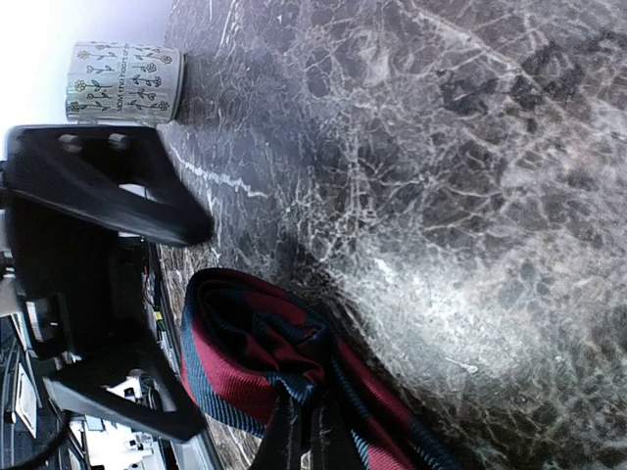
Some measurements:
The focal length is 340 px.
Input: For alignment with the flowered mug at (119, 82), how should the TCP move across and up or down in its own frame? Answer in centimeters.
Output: 17.7 cm left and 10.5 cm up.
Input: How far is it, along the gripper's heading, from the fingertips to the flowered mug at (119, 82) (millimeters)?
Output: 236 mm.
